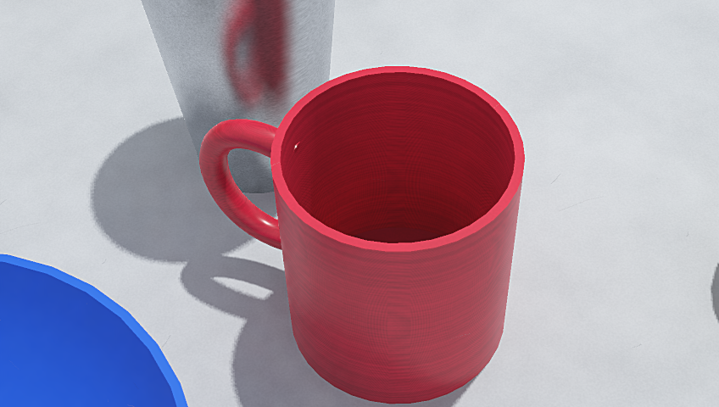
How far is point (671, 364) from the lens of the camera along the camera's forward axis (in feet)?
1.259

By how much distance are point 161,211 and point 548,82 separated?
0.175 m

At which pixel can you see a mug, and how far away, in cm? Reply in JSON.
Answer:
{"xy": [387, 189], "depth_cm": 40.5}

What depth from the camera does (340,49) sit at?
1.627ft

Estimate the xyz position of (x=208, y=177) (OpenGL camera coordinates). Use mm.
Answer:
(-53, 9, -385)

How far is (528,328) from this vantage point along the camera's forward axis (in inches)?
15.56

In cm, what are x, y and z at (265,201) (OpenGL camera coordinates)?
(-3.7, 0.1, -43.8)

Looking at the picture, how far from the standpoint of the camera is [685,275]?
16.08 inches

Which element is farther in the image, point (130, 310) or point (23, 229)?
point (23, 229)

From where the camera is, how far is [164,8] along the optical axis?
36.5 centimetres

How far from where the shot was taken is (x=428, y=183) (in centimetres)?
40.0

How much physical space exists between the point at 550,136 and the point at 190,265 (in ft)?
0.519

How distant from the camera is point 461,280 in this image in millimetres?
331

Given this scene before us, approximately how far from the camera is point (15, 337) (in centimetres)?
35.9

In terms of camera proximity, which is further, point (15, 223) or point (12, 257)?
point (15, 223)

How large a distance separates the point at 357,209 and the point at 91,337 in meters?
0.113

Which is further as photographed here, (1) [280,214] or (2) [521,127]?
(2) [521,127]
